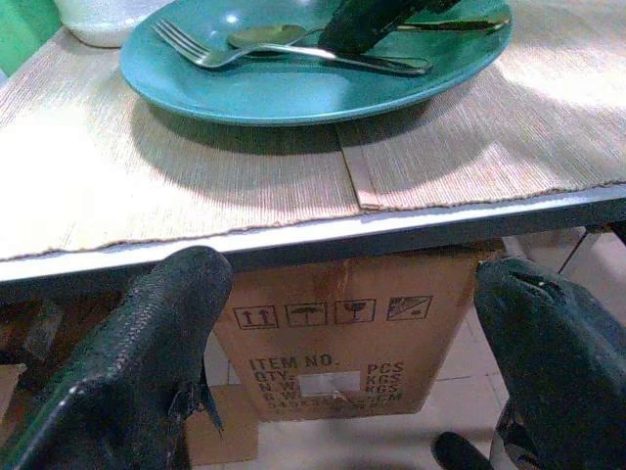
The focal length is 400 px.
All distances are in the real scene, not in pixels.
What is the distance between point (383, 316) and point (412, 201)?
322mm

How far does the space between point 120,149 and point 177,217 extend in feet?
0.237

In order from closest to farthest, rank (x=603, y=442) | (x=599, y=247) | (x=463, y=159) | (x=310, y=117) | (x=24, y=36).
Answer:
(x=603, y=442) → (x=310, y=117) → (x=463, y=159) → (x=24, y=36) → (x=599, y=247)

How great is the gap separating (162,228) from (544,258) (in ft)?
3.058

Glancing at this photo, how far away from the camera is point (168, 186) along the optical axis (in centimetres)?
20.4

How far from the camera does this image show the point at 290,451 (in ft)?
2.495

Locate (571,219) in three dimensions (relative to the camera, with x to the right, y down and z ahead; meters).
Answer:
(0.121, -0.008, 0.187)

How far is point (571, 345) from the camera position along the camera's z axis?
0.221 feet

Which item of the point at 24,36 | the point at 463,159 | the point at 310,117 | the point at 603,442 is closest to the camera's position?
the point at 603,442

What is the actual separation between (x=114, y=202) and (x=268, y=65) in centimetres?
14.0

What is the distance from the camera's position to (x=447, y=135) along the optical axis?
0.703 feet

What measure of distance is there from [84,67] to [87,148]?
11.0 cm

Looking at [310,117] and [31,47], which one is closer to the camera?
[310,117]

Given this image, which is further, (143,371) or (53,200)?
(53,200)

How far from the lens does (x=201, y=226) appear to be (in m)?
0.185

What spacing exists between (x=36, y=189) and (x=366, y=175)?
17.3cm

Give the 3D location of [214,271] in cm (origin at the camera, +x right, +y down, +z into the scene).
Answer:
(-2.4, 0.8, 9.3)

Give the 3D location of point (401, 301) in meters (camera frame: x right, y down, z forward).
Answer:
(0.099, 0.074, 0.459)

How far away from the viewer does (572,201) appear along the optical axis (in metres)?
0.181

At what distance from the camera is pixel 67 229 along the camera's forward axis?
18.9cm

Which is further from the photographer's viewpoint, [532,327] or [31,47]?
[31,47]

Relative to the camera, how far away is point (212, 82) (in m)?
0.259

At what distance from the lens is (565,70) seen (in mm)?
248
